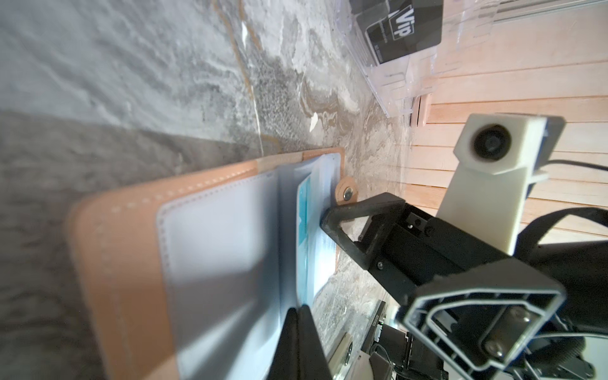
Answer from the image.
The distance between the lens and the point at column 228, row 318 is 0.086 m.
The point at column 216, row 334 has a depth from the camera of 0.081 m.
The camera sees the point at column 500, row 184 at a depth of 0.124 m.
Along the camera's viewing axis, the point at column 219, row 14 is 0.071 m out.
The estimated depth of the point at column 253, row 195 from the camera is 0.091 m.
